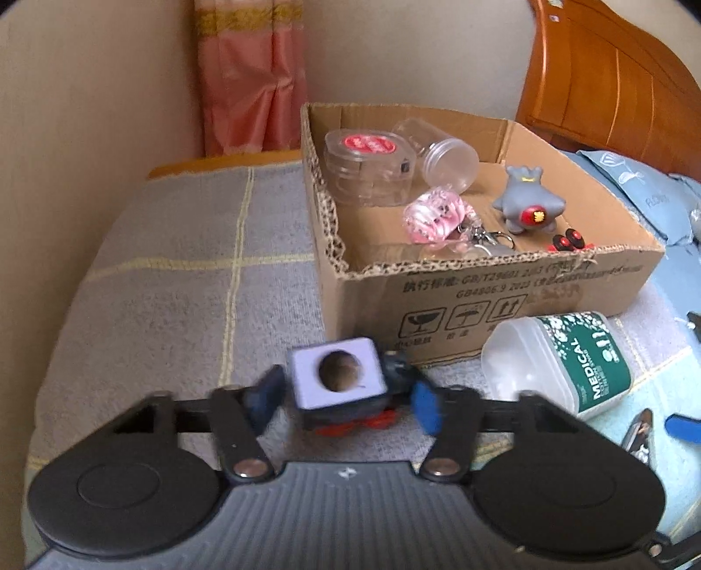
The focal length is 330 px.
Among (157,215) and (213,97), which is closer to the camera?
(157,215)

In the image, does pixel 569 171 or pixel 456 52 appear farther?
pixel 456 52

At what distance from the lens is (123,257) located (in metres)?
0.217

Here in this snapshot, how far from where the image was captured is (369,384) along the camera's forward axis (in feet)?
0.400

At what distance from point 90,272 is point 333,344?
0.221 meters

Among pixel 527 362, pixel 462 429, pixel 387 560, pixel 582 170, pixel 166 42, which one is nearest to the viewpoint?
pixel 387 560

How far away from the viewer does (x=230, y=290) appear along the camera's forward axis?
8.07 inches

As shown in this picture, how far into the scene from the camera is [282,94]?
1.889 ft

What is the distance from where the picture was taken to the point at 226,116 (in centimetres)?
59.5

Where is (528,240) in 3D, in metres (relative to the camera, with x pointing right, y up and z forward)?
(0.150, 0.045, 0.238)

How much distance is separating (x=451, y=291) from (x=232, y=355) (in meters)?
0.122

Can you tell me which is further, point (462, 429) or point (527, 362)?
point (527, 362)

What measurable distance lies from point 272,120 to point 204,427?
0.670 meters

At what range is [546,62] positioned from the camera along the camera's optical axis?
62.4 centimetres

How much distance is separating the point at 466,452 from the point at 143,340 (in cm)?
18.7

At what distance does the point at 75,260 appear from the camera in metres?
0.251

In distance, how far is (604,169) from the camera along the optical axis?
27.83 inches

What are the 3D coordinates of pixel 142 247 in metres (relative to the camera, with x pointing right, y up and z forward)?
(-0.166, 0.038, 0.225)

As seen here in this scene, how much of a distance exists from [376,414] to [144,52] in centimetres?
55.3

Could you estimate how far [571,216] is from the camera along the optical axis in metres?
0.257

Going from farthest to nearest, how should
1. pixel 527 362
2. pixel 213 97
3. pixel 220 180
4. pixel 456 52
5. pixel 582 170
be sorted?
pixel 456 52 > pixel 213 97 > pixel 220 180 > pixel 582 170 > pixel 527 362

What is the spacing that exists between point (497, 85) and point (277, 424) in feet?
3.803

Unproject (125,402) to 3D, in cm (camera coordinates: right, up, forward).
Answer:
(-12.3, -6.0, 14.4)
